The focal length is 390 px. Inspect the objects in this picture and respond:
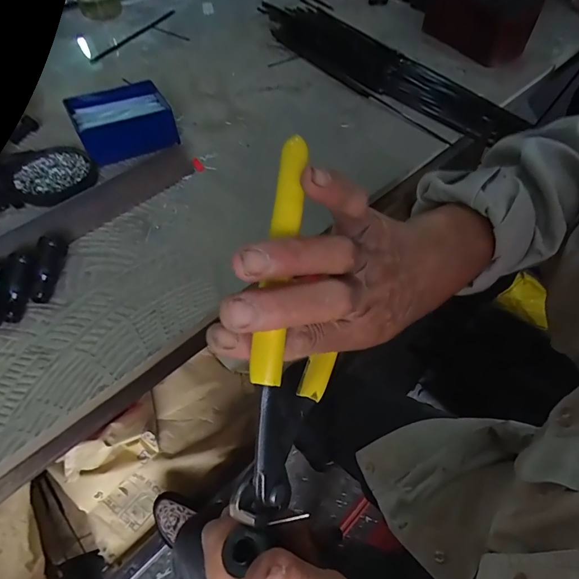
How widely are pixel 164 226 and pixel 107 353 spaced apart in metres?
0.161

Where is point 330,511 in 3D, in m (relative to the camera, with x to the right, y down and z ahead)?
(0.109, 0.577, 0.957)

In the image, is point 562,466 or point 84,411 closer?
point 562,466

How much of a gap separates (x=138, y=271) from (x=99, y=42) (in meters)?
0.627

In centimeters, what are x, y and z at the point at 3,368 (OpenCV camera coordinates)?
(-23.8, 6.8, 34.2)

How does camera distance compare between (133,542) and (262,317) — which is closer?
(262,317)

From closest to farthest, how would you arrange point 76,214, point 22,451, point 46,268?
point 22,451
point 46,268
point 76,214

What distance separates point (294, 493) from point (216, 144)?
862 mm

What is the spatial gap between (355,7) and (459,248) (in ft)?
2.819

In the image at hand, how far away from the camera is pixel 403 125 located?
579 mm

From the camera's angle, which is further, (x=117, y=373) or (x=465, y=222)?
(x=117, y=373)

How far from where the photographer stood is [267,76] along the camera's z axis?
2.151 ft

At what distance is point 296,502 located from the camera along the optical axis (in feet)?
3.208

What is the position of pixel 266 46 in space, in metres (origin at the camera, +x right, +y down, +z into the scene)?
(-0.036, -0.428, 0.734)

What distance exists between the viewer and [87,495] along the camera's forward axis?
833mm

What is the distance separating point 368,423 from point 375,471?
69mm

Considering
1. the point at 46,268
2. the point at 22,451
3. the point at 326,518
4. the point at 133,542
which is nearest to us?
the point at 22,451

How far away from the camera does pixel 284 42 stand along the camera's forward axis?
743 mm

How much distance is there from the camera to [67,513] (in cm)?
92.0

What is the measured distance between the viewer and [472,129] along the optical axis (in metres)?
0.559

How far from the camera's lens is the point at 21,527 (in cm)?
65.1

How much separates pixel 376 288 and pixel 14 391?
31.1 centimetres

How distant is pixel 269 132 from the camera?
55.2 cm
